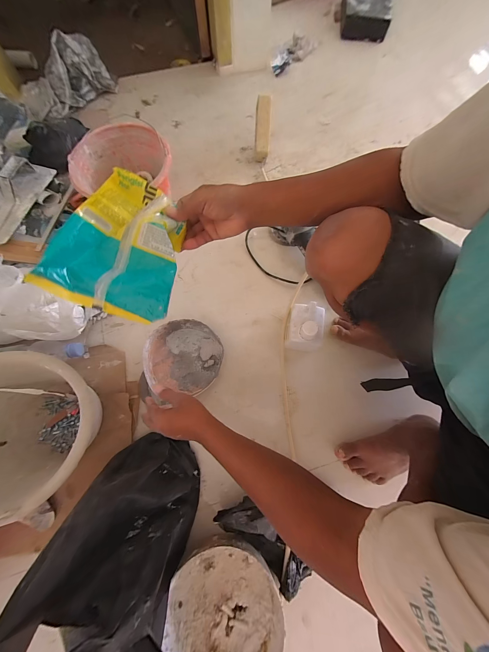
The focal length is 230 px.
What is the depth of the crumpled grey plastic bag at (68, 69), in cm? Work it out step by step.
Opposite edges: (21, 100), (101, 59)
Real span ~ 33.3 cm
Span in pixels = sqrt((101 - 21)**2 + (100 - 59)**2) = 90 px
Distance = focal length * real span / span in pixels = 230 * 33.3 / 90 = 85.1 cm
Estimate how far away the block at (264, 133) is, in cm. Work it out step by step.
Opposite edges: (264, 94), (261, 162)
Real span ~ 21.7 cm
Span in pixels = sqrt((264 - 261)**2 + (162 - 94)**2) = 68 px
Distance = focal length * real span / span in pixels = 230 * 21.7 / 68 = 73.4 cm
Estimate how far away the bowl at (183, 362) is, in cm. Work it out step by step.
Opposite edges: (143, 357), (223, 357)
Real span ~ 19.7 cm
Span in pixels = 223 - 143 = 80 px
Distance = focal length * real span / span in pixels = 230 * 19.7 / 80 = 56.6 cm
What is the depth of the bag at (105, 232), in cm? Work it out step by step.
Opposite edges: (39, 261), (167, 312)
Real span ~ 19.8 cm
Span in pixels = sqrt((167 - 39)**2 + (312 - 261)**2) = 138 px
Distance = focal length * real span / span in pixels = 230 * 19.8 / 138 = 33.0 cm
